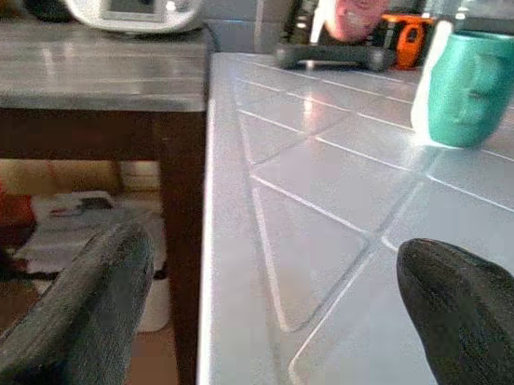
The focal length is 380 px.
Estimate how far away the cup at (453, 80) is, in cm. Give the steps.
Actual span ≈ 7.4 cm
Endpoints: (422, 70), (509, 99)
Span in the image = √((509 - 422)² + (99 - 70)²) = 92 px
Distance = focal length × actual span / span in the image = 380 × 7.4 / 92 = 30.6 cm
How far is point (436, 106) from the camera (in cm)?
32.6
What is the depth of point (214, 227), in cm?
20.8
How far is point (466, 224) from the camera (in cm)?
22.7
